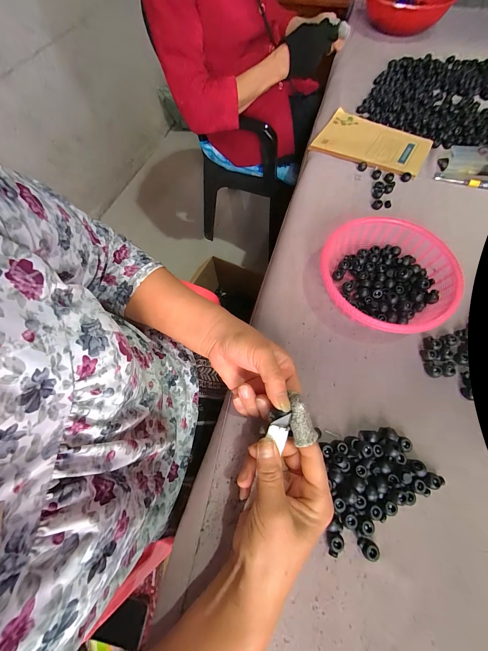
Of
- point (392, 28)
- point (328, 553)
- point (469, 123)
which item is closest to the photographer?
point (328, 553)

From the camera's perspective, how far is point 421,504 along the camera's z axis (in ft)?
0.876

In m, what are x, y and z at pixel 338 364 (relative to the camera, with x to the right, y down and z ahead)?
(0.122, 0.050, 0.325)

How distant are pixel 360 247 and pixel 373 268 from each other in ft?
0.134

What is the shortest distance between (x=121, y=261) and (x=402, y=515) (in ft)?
1.379

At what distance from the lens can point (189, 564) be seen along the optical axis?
0.247m

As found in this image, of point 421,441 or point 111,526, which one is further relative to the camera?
point 421,441

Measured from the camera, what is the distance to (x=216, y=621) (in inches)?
7.53

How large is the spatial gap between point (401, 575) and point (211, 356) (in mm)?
281

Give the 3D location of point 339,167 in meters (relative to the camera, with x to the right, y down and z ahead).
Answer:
(0.183, -0.303, 0.479)

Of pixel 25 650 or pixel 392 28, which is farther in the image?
pixel 392 28

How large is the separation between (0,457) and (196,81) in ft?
2.341

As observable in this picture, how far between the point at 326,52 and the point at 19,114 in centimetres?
101.0

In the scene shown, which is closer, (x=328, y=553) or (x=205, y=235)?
(x=328, y=553)

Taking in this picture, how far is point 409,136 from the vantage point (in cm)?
52.6

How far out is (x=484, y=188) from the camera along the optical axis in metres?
0.460

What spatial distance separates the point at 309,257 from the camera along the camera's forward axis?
15.46 inches

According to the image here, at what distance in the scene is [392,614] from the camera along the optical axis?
22.9 cm

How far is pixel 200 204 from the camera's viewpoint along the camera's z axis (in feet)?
3.815

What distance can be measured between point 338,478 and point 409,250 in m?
0.323

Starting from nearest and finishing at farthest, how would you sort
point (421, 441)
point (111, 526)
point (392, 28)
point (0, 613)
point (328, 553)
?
point (0, 613)
point (111, 526)
point (328, 553)
point (421, 441)
point (392, 28)

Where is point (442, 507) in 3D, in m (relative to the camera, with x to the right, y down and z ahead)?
(0.211, 0.193, 0.266)

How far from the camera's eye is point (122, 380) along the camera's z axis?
0.722 ft
